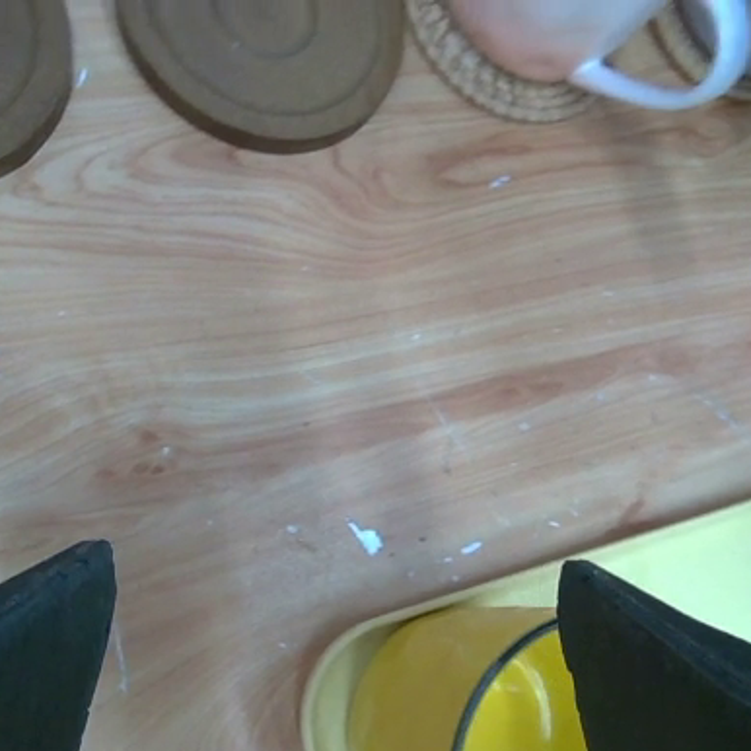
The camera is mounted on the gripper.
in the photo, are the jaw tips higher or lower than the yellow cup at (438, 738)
The jaw tips are higher in the photo.
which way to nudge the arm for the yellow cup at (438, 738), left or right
I'd say right.
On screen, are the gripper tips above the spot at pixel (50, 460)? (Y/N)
N.
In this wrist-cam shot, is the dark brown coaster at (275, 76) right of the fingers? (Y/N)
N
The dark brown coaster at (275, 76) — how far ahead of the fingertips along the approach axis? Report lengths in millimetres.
The dark brown coaster at (275, 76): 208 mm.
